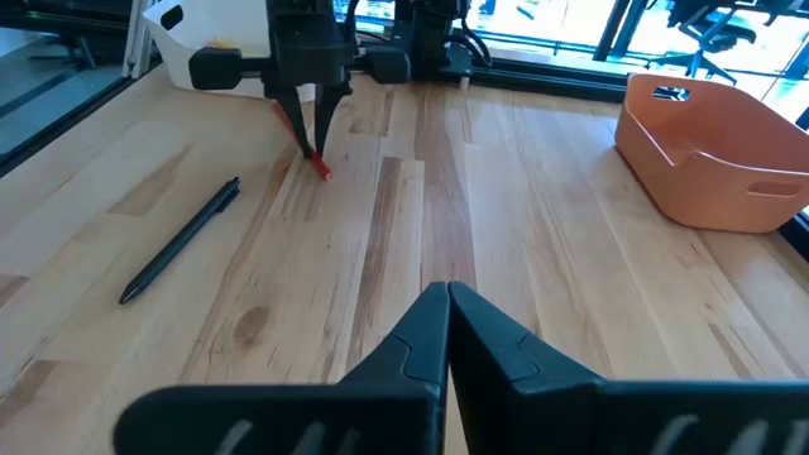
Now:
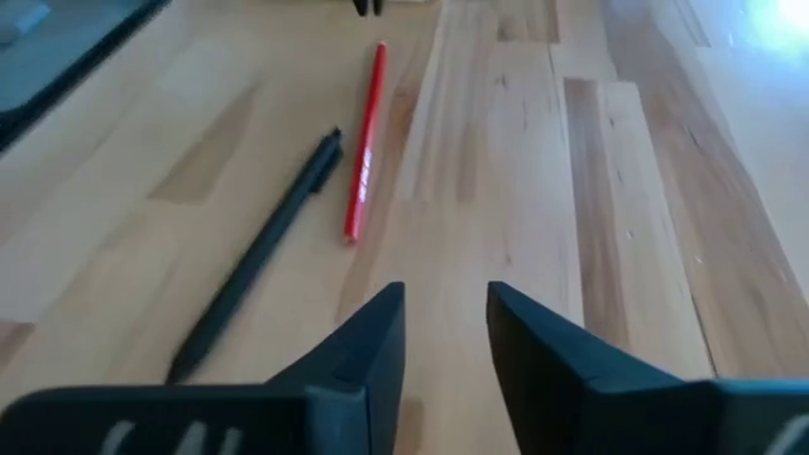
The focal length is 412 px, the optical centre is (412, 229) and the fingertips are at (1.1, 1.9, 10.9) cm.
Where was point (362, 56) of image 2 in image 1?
[258, 136]
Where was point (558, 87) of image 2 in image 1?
[378, 161]
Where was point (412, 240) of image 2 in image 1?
[275, 237]
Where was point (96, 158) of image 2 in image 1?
[69, 186]
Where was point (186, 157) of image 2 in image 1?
[134, 189]
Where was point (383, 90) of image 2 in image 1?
[270, 157]
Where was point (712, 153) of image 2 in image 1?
[453, 198]
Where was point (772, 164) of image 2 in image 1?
[483, 204]
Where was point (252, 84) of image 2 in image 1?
[184, 148]
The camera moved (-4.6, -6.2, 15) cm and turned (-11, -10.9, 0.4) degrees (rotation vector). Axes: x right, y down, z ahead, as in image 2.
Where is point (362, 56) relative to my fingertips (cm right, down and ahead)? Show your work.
Match in image 1: (258, 136)
Lens distortion: small
Without the rotation = (258, 136) rotated by (11, 10.9, -0.4) degrees = (335, 56)
Disparity in x = 335 - 362 = -27 px
Pixels from centre = 335 - 412 = -77 px
Depth = (focal length * move right - pixels from centre * move ahead) / disparity = (412 * (-4.6) - (-77) * 15) / (-27) = (-1895.2 - (-1155)) / (-27) = -740.2 / (-27) = 27.4 cm
Right of the camera = (x - centre x) * depth / focal length = (362 - 412) * 27.4 / 412 = -3.3 cm
Down from the camera = (y - centre y) * depth / focal length = (56 - 229) * 27.4 / 412 = -11.5 cm
Offset = (right, down, depth) - fingertips = (-3.3, -11.5, 27.4) - (1.1, 1.9, 10.9) = (-4.4, -13.4, 16.5) cm
Between the fingers? no
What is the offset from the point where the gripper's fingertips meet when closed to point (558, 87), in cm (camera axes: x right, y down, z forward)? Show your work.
Match in image 1: (378, 161)
Lens distortion: small
Without the rotation = (378, 161) rotated by (11, 10.9, -0.4) degrees = (456, 75)
Disparity in x = 456 - 558 = -102 px
Pixels from centre = 456 - 412 = 44 px
Depth = (focal length * move right - pixels from centre * move ahead) / disparity = (412 * (-4.6) - 44 * 15) / (-102) = (-1895.2 - 660) / (-102) = -2555.2 / (-102) = 25.1 cm
Right of the camera = (x - centre x) * depth / focal length = (558 - 412) * 25.1 / 412 = 8.9 cm
Down from the camera = (y - centre y) * depth / focal length = (87 - 229) * 25.1 / 412 = -8.7 cm
Offset = (right, down, depth) - fingertips = (8.9, -8.7, 25.1) - (1.1, 1.9, 10.9) = (7.8, -10.6, 14.2) cm
Between the fingers? no
